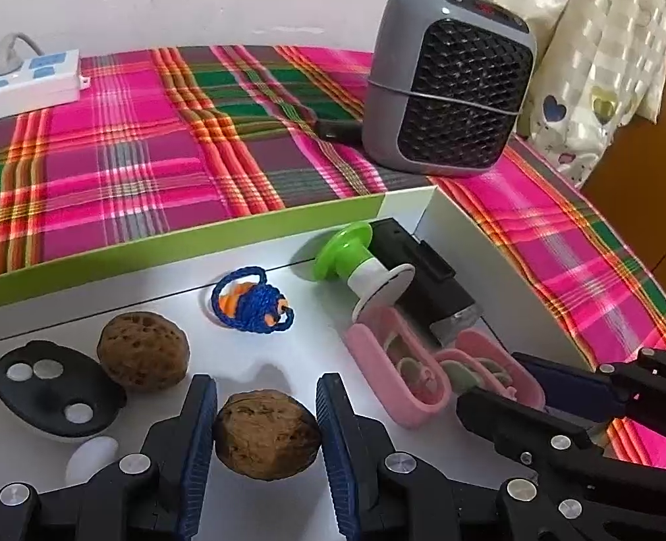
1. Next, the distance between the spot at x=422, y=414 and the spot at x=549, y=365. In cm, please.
5.7 cm.
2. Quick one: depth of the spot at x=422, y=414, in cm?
13.9 cm.
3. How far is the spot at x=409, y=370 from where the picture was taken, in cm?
15.2 cm.
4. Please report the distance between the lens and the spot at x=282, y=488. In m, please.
0.121 m.
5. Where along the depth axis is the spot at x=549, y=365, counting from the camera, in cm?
14.5 cm.
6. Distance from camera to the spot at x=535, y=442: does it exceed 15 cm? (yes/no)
No.
